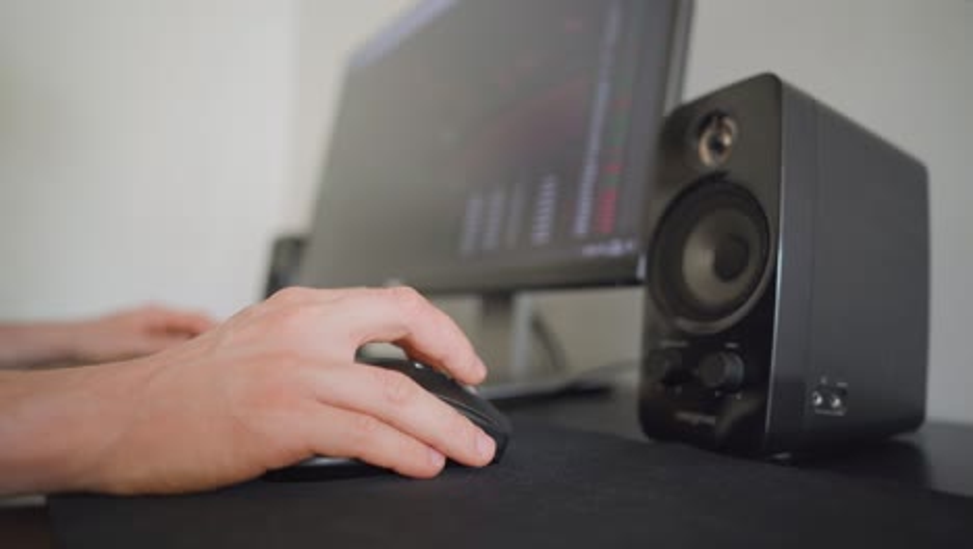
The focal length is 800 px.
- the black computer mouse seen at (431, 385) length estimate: 0.108 metres.
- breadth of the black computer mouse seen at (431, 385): 0.071 metres.
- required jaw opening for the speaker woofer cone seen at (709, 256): 0.082 metres.
